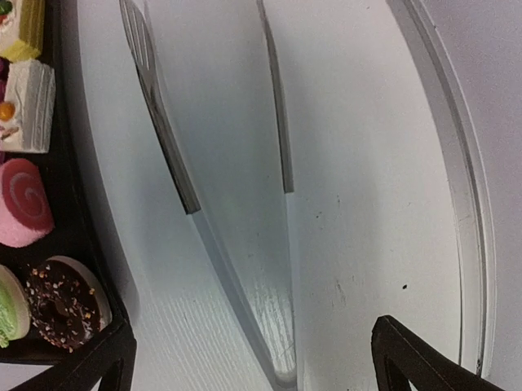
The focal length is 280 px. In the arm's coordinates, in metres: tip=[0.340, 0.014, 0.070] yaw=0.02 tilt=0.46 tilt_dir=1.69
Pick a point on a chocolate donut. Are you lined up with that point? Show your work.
Chocolate donut: pixel (69, 307)
Where the gripper would land: (259, 280)
Gap right in the image ≈ -0.119 m
Gap up in the image ≈ -0.018 m
Image right, in the arm's axes = (cos(yaw), sin(yaw)) = (cos(0.02), sin(0.02)) = (1.000, 0.020)
Image up, in the arm's axes = (-sin(yaw), cos(yaw)) = (-0.020, 1.000)
Move = gap right × image right + gap up × image up = -0.119 × (1.000, 0.020) + (-0.018) × (-0.020, 1.000) = (-0.119, -0.020) m
New position = tip + move = (0.340, 0.014) + (-0.119, -0.020) = (0.221, -0.006) m
Distance to move = √((-0.119)² + (-0.020)²) = 0.121 m
Lined up (within 0.02 m)? 0.121 ≥ 0.02, so no
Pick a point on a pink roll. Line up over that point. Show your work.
Pink roll: pixel (26, 217)
Where the gripper would land: (259, 280)
Gap right in the image ≈ -0.152 m
Gap up in the image ≈ 0.039 m
Image right, in the arm's axes = (cos(yaw), sin(yaw)) = (cos(0.02), sin(0.02)) = (1.000, 0.020)
Image up, in the arm's axes = (-sin(yaw), cos(yaw)) = (-0.020, 1.000)
Move = gap right × image right + gap up × image up = -0.152 × (1.000, 0.020) + 0.039 × (-0.020, 1.000) = (-0.153, 0.036) m
New position = tip + move = (0.340, 0.014) + (-0.153, 0.036) = (0.187, 0.050) m
Distance to move = √((-0.153)² + 0.036²) = 0.157 m
Lined up already (within 0.02 m)? 0.157 ≥ 0.02, so no
